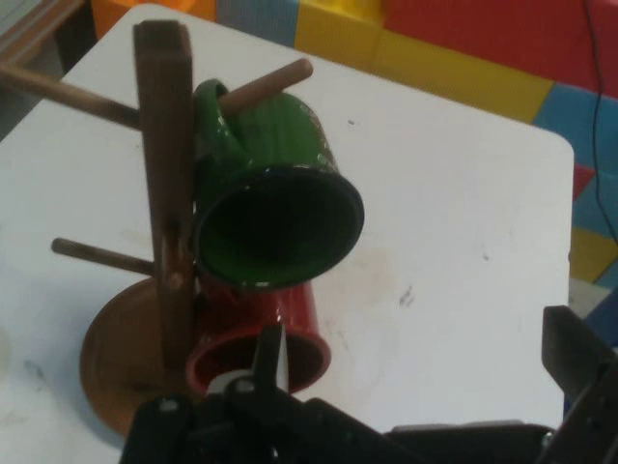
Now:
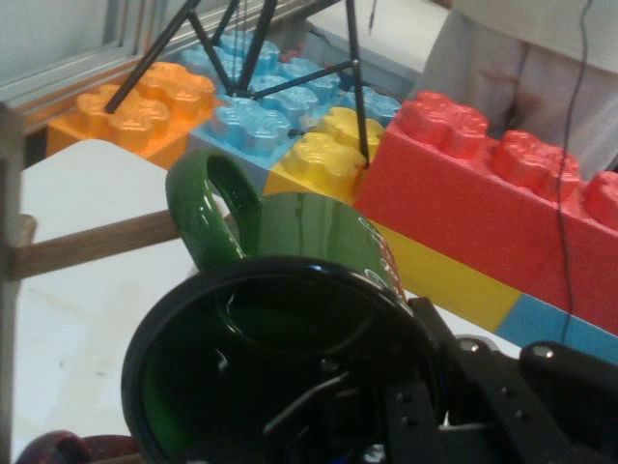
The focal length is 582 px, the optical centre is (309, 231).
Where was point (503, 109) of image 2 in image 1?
out of view
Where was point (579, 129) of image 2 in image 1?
out of view
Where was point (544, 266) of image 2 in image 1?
[573, 52]
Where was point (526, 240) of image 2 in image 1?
[555, 29]
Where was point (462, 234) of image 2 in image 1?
[492, 34]
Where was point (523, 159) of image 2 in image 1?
out of view
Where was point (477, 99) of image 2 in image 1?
out of view
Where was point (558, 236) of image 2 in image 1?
[585, 21]
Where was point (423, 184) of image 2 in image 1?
out of view
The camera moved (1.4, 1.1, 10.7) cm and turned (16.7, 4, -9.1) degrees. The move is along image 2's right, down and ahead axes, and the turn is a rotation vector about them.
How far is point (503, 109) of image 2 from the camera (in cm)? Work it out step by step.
Same point in image 1: out of view, so can't triangulate
Depth ≈ 102.2 cm
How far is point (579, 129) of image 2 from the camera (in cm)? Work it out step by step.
Same point in image 1: out of view, so can't triangulate
Depth ≈ 99.4 cm
